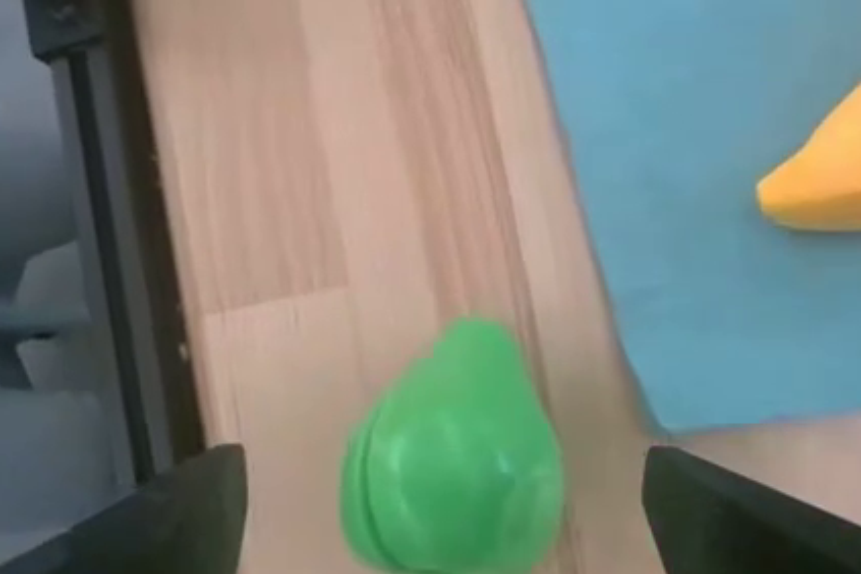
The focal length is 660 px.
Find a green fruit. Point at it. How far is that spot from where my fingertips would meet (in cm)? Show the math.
Where the fingertips would meet: pixel (463, 476), depth: about 10.9 cm
Green fruit: pixel (452, 458), depth: about 12.9 cm
Forward = object depth - fingertip depth = 12.9 - 10.9 = 2.0 cm
Right of the fingertips: about 0.0 cm
Down from the fingertips: about 0.0 cm
Distance = sqrt(forward^2 + right^2 + down^2) = sqrt(2.0^2 + 0.0^2 + 0.0^2) = 2.0 cm
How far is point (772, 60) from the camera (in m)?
0.153
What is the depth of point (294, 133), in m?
0.182
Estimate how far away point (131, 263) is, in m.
0.189
